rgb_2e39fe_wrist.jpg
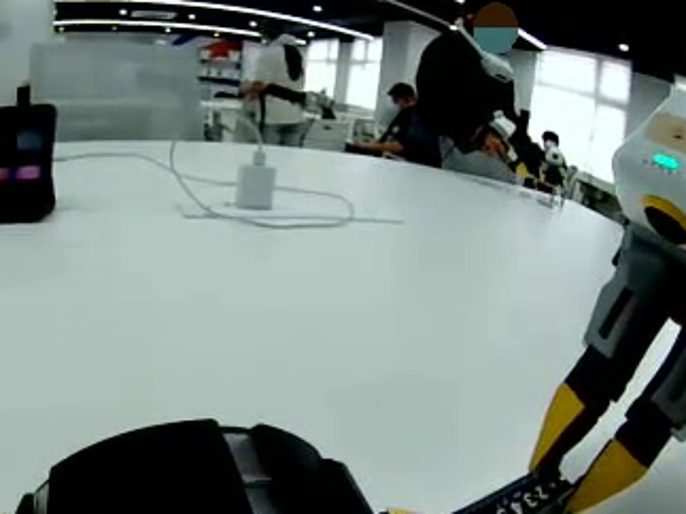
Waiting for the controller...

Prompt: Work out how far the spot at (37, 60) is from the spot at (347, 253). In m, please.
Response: It's about 0.978m.

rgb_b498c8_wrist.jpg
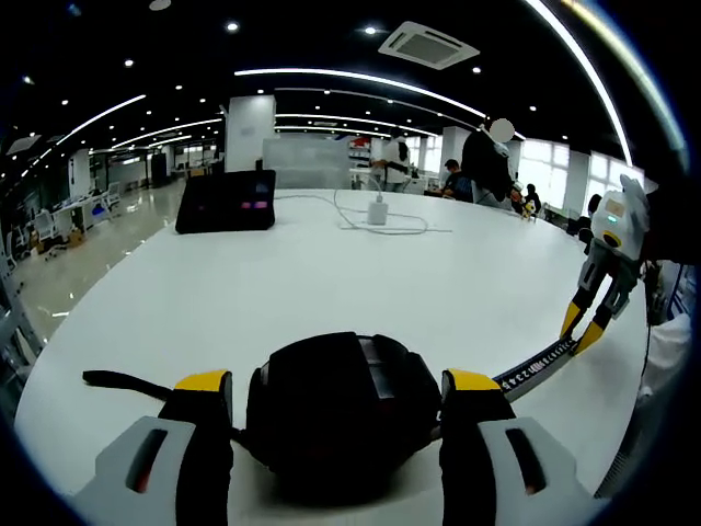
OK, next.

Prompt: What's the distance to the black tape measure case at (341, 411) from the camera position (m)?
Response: Close to 0.058m.

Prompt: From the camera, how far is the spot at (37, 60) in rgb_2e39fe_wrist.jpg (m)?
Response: The camera is 0.865m from the spot at (37, 60) in rgb_2e39fe_wrist.jpg.

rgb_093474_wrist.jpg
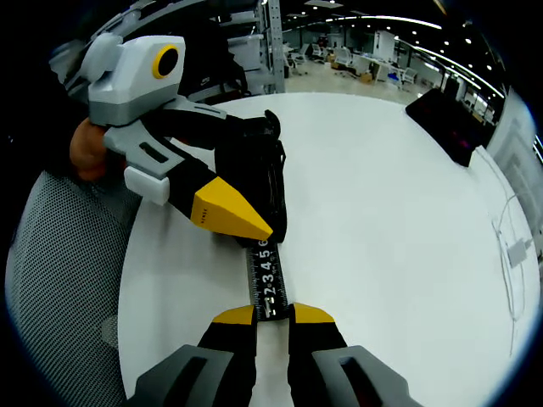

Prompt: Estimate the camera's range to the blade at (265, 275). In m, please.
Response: Its depth is about 0.131m.

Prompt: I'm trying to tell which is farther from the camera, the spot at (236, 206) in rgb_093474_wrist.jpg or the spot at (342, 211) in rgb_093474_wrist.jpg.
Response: The more distant is the spot at (342, 211) in rgb_093474_wrist.jpg.

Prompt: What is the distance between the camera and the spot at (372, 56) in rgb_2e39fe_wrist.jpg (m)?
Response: The camera is 6.194m from the spot at (372, 56) in rgb_2e39fe_wrist.jpg.

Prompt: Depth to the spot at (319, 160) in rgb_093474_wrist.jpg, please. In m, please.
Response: Close to 0.215m.

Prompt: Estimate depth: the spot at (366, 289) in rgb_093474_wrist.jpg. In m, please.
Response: Looks like 0.128m.

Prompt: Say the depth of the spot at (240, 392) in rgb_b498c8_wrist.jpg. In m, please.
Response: Somewhere near 0.142m.

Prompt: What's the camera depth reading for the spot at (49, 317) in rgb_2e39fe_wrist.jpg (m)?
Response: I'd estimate 0.242m.

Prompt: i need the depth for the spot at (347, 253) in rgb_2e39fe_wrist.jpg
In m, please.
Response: It's roughly 0.470m from the lens.

